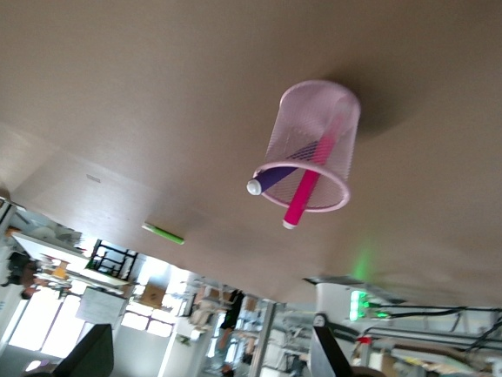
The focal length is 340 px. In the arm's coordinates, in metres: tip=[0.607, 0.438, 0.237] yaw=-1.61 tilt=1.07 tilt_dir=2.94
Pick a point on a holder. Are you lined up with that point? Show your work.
Holder: at (312, 121)
Where the gripper would land, going straight down: (310, 9)
Offset right in the image ≈ 0.025 m
Offset up in the image ≈ -0.072 m
Image right, in the arm's axes = (cos(yaw), sin(yaw)) = (cos(-1.61), sin(-1.61)) = (-0.039, -0.999)
Image up, in the arm's axes = (-sin(yaw), cos(yaw)) = (0.999, -0.039)
Move = offset right × image right + offset up × image up = 0.025 × (-0.039, -0.999) + (-0.072) × (0.999, -0.039) = (-0.073, -0.022) m
Goal = tip + move = (0.607, 0.438) + (-0.073, -0.022) = (0.534, 0.416) m
Length of the move = √((-0.073)² + (-0.022)²) = 0.076 m
Lined up (within 0.02 m)? 0.076 ≥ 0.02, so no
